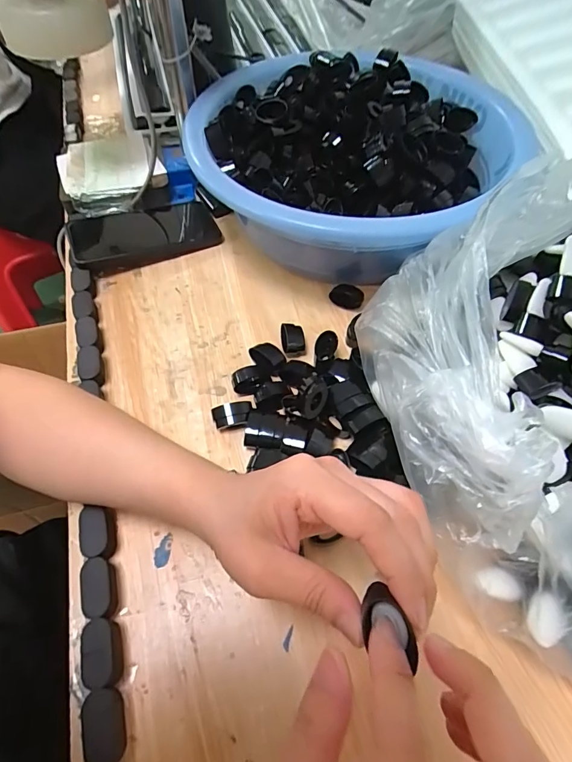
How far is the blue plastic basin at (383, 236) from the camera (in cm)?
46.7
